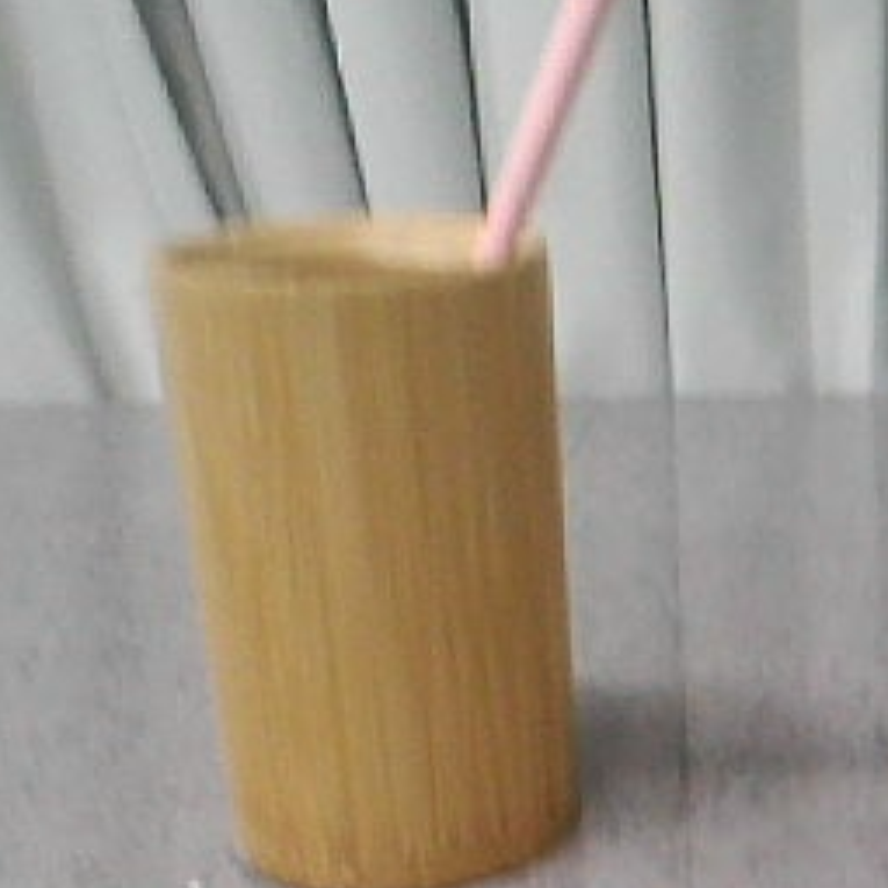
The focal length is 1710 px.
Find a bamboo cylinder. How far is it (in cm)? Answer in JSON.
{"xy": [353, 374], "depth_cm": 32.6}
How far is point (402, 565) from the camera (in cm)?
34.3
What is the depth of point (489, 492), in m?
0.35
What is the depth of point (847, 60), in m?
0.71
